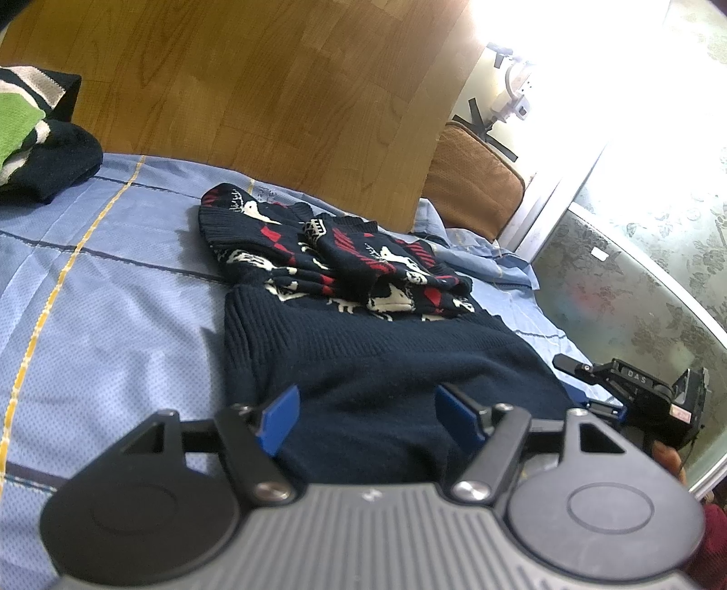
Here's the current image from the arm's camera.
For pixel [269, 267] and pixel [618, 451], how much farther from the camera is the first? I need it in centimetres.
18.0 centimeters
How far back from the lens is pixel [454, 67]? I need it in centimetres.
48.4 centimeters
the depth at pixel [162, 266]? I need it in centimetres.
21.4 centimeters
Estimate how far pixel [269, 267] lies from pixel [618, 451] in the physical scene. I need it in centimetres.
23.6 centimeters
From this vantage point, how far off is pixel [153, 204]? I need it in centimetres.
27.1 centimeters
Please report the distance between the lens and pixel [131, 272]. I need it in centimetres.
19.0 centimeters
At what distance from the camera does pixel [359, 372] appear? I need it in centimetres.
18.4 centimeters
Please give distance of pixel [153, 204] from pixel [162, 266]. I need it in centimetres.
10.8 centimeters
